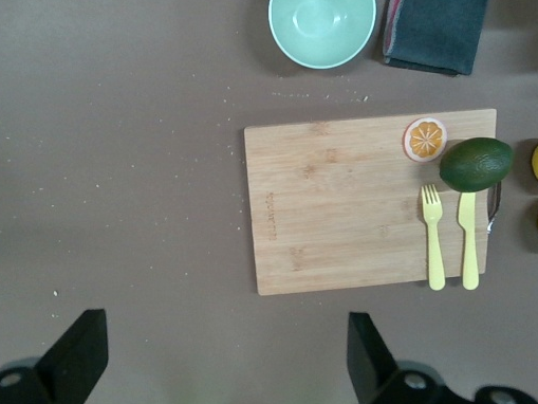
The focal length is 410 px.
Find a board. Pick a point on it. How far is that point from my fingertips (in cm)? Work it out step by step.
Where the fingertips would meet: pixel (231, 322), depth ≈ 16.4 cm
Board: pixel (340, 203), depth ≈ 54.7 cm
Forward = object depth − fingertip depth = 54.7 − 16.4 = 38.3 cm
Right of the fingertips ≈ 12.1 cm
Down from the fingertips ≈ -1.9 cm
Total distance = √(forward² + right² + down²) = √(38.3² + 12.1² + (-1.9)²) = 40.2 cm
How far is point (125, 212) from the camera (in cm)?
55.1
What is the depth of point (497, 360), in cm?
63.5
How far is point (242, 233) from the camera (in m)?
0.566
